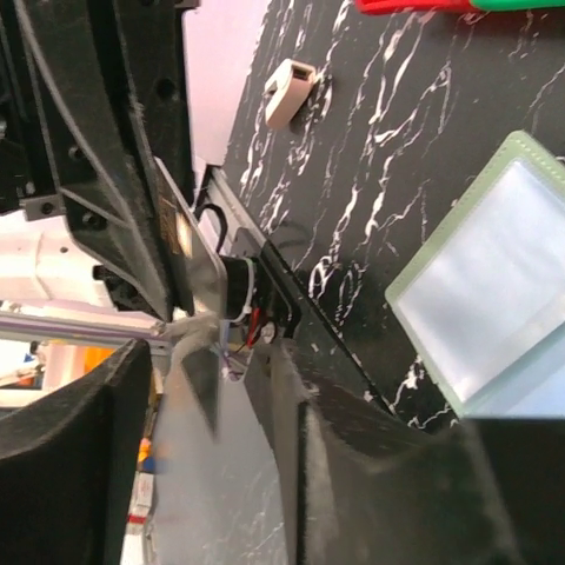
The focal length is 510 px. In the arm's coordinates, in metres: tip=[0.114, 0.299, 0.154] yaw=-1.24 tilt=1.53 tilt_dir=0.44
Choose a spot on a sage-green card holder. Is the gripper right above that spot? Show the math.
Sage-green card holder: at (560, 324)
Going straight down, the gripper lands at: (542, 397)
Offset right in the image ≈ 0.016 m
Offset up in the image ≈ 0.022 m
Image right, in the arm's axes = (cos(yaw), sin(yaw)) = (cos(-1.24), sin(-1.24)) = (0.325, -0.946)
Image up, in the arm's axes = (-sin(yaw), cos(yaw)) = (0.946, 0.325)
Move = offset right × image right + offset up × image up = 0.016 × (0.325, -0.946) + 0.022 × (0.946, 0.325) = (0.026, -0.008) m
New position = tip + move = (0.114, 0.299) + (0.026, -0.008) = (0.140, 0.291) m
Length of the move = √(0.026² + (-0.008)²) = 0.027 m
Lined up (within 0.02 m)? 0.027 ≥ 0.02, so no
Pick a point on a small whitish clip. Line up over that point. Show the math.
Small whitish clip: at (293, 79)
Going straight down, the gripper lands at: (542, 397)
Offset right in the image ≈ -0.109 m
Offset up in the image ≈ 0.332 m
Image right, in the arm's axes = (cos(yaw), sin(yaw)) = (cos(-1.24), sin(-1.24)) = (0.325, -0.946)
Image up, in the arm's axes = (-sin(yaw), cos(yaw)) = (0.946, 0.325)
Move = offset right × image right + offset up × image up = -0.109 × (0.325, -0.946) + 0.332 × (0.946, 0.325) = (0.279, 0.211) m
New position = tip + move = (0.114, 0.299) + (0.279, 0.211) = (0.393, 0.510) m
Length of the move = √(0.279² + 0.211²) = 0.350 m
Lined up to begin with (within 0.02 m)? 0.350 ≥ 0.02, so no
